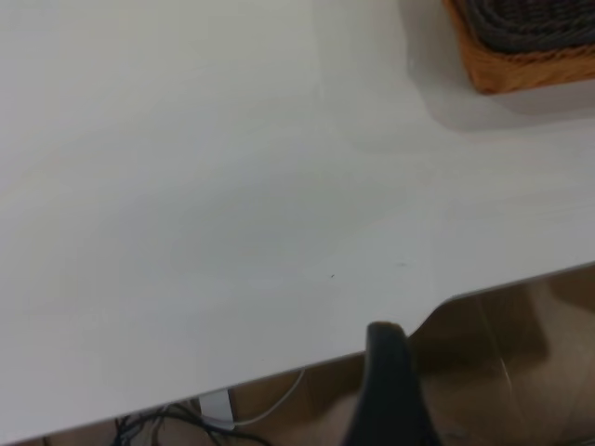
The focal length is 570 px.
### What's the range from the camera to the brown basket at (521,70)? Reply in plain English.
From the look of it, the brown basket at (521,70) is 45.1 centimeters from the camera.

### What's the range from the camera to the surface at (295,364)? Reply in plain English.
From the look of it, the surface at (295,364) is 46.0 centimeters from the camera.

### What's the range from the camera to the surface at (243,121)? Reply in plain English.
From the look of it, the surface at (243,121) is 53.4 centimeters from the camera.

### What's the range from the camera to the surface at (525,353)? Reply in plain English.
From the look of it, the surface at (525,353) is 116.2 centimeters from the camera.

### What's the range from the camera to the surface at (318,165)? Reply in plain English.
From the look of it, the surface at (318,165) is 51.7 centimeters from the camera.

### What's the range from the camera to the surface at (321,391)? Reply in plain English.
From the look of it, the surface at (321,391) is 108.6 centimeters from the camera.

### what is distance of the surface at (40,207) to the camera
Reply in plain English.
The surface at (40,207) sits 51.1 centimeters from the camera.

